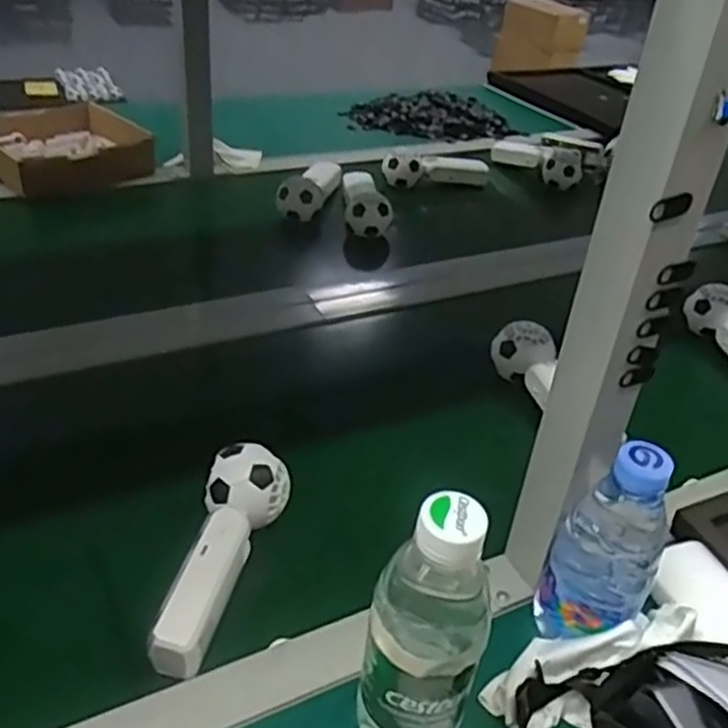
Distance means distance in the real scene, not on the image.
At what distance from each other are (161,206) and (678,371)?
2.563 feet

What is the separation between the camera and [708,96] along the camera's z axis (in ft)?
1.123

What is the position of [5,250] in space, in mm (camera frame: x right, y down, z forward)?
(-517, -163, 1061)

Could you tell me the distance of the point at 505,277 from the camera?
1004mm

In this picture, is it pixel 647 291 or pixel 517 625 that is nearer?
pixel 647 291

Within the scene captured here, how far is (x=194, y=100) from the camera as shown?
107.4 cm

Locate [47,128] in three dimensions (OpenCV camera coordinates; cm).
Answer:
(-50.6, -37.6, 117.8)

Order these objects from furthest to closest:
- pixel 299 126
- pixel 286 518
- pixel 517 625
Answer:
pixel 299 126
pixel 286 518
pixel 517 625

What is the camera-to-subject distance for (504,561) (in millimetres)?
552

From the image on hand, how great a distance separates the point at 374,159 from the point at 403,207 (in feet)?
0.289

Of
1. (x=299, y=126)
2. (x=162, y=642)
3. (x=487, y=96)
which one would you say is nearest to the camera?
(x=162, y=642)

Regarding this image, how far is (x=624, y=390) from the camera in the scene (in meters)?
0.442

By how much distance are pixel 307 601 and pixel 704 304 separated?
559 millimetres

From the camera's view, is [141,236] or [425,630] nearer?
[425,630]

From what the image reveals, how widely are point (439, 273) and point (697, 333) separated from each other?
13.32 inches

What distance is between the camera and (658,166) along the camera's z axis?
1.191 feet

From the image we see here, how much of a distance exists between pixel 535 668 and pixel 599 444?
0.146 meters

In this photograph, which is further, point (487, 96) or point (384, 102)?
point (487, 96)

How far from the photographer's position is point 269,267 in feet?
3.462

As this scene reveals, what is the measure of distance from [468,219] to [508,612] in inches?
34.29

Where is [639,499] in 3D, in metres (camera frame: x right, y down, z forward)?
(0.164, 0.081, 0.437)

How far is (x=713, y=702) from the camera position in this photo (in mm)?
407

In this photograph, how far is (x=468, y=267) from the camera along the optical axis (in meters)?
1.012
